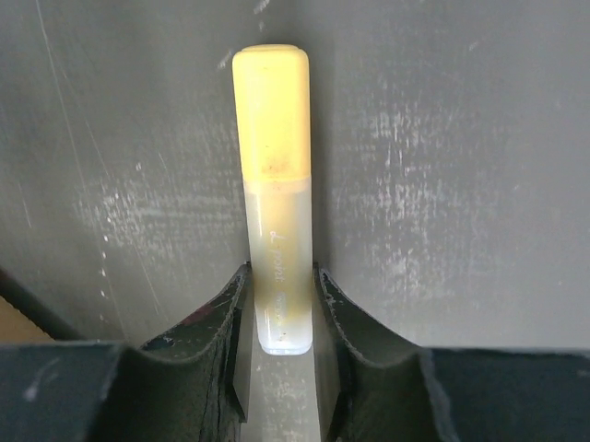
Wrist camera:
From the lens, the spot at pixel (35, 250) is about 15.4 cm away.
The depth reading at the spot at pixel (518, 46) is 11.8 cm.
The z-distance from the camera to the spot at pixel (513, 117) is 12.6 cm.
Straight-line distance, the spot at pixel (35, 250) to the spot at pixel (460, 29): 18.6 cm.
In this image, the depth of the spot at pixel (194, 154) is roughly 13.6 cm.
